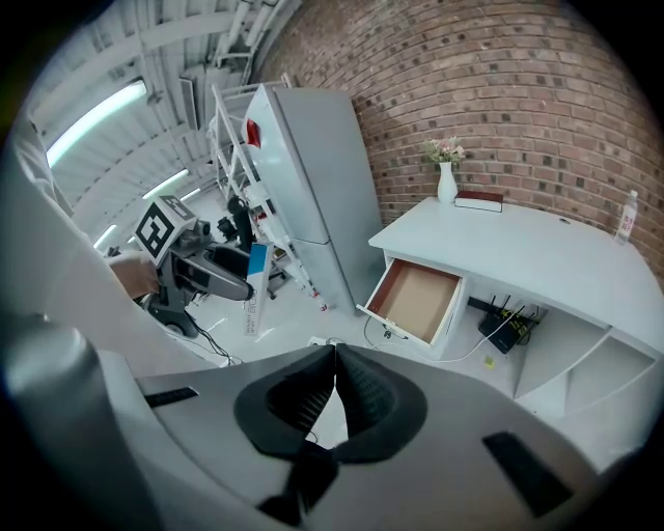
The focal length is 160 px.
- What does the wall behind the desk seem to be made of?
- The wall seems to be made of reddish-brown bricks.
- How far is the spot at (425,257) from me, looking through this camera? A rough figure will do.
- 0.46 metres
- the spot near (257,286) further than 0.07 metres from cam
- yes
- I need to know: is the spot at (402,191) over 0.51 metres from the camera?
- yes
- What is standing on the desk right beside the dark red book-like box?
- A white vase of flowers
- Measure the straight-line distance from the spot near (257,286) to the spot at (402,191). A rough figure will do.
- 1.16 metres
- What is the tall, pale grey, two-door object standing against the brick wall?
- It is a refrigerator.
